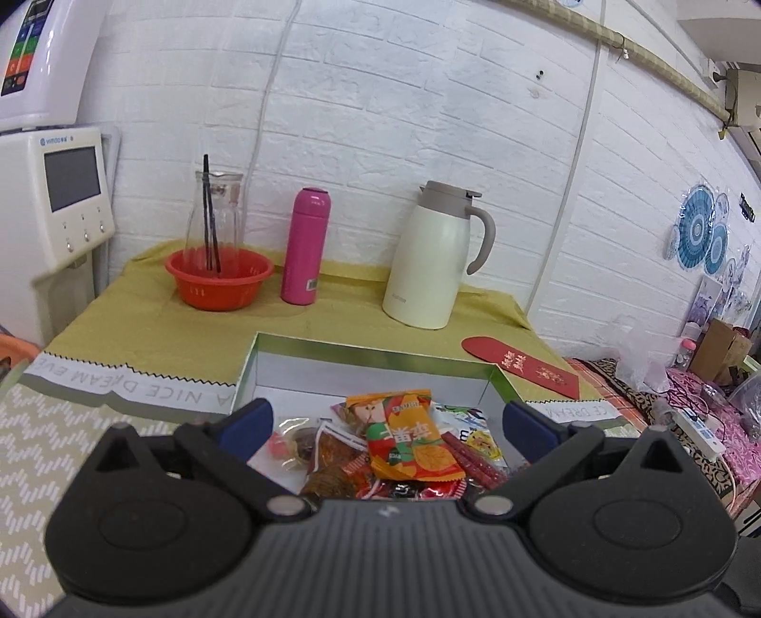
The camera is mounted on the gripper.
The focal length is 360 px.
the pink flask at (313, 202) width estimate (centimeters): 6.0
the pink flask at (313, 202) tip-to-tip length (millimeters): 201
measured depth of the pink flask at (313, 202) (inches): 21.2
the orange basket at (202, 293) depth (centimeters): 46.4
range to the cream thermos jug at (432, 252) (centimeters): 59.3
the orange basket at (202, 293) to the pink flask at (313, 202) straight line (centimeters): 22.4
